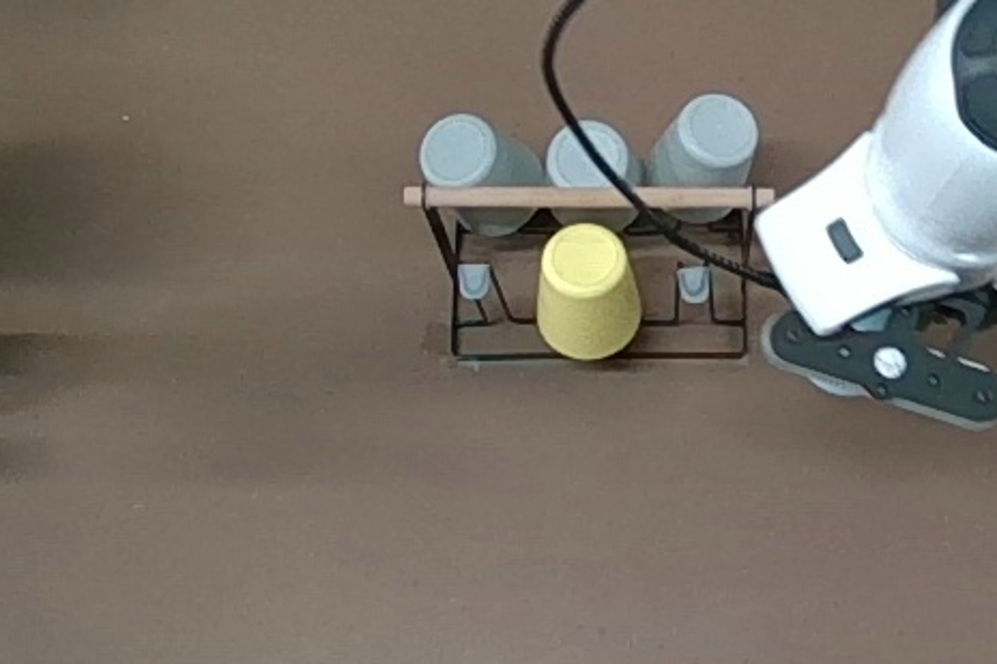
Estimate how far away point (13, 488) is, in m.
1.07
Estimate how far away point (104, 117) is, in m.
1.18
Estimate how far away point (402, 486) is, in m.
1.07
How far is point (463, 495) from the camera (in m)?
1.07
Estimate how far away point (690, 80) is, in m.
1.19
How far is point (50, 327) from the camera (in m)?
1.11
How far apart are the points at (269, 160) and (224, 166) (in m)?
0.04
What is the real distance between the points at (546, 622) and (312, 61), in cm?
51.3
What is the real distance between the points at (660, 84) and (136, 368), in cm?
48.5
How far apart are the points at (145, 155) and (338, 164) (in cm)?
16.1
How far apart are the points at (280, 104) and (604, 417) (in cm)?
38.9
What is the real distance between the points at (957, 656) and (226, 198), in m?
0.68
